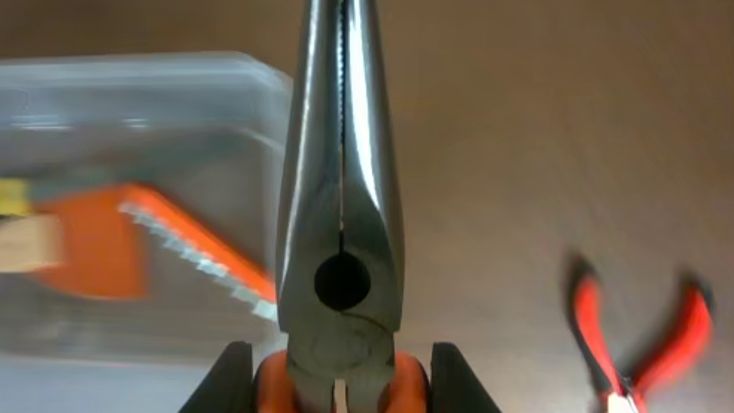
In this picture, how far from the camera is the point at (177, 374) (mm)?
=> 315 mm
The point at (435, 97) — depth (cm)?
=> 30.5 cm
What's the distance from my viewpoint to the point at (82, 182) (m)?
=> 0.312 m
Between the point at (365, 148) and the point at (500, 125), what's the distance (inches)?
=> 9.8 in
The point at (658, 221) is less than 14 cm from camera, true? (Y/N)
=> N
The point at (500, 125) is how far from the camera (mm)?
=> 303 mm
